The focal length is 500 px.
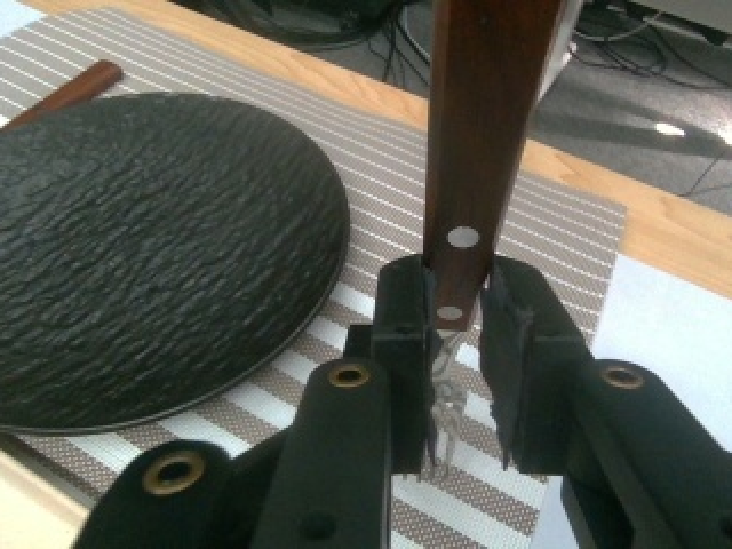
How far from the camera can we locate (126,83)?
1.172 feet

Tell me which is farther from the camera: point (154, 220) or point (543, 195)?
point (543, 195)

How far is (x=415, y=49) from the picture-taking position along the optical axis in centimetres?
156.6

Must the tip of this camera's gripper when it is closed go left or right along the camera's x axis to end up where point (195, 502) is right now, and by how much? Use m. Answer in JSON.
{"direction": "left", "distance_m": 0.036}

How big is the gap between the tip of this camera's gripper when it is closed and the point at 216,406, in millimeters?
148

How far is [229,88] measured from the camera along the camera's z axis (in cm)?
36.4

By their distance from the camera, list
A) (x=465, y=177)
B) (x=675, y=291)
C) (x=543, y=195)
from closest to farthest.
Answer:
1. (x=465, y=177)
2. (x=675, y=291)
3. (x=543, y=195)

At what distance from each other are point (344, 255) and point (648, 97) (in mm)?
1598

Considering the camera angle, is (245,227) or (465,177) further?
(245,227)

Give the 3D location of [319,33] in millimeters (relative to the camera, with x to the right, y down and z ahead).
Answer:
(-143, -753, 1561)

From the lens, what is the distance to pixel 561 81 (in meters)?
1.490

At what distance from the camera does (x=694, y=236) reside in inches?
12.44

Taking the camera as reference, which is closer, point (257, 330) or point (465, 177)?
point (465, 177)

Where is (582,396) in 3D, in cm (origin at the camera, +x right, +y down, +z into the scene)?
(3.0, 1.7, 6.7)

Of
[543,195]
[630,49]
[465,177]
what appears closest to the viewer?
[465,177]

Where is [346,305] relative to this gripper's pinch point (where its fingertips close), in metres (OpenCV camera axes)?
(-0.027, 0.009, 0.143)

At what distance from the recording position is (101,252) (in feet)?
0.850

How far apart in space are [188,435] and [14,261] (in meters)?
0.125

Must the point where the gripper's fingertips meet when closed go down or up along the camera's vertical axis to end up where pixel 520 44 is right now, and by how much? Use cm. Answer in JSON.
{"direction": "up", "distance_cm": 3.4}

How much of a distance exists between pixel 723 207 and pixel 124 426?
144.4 cm

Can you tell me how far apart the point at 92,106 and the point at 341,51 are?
1.360 m

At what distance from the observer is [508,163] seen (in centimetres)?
7.1

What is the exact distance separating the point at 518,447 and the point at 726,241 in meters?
0.327

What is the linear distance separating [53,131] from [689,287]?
0.371 m

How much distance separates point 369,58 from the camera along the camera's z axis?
59.99 inches

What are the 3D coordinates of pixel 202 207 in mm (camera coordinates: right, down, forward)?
(-88, -37, 277)

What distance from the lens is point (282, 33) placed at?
1509mm
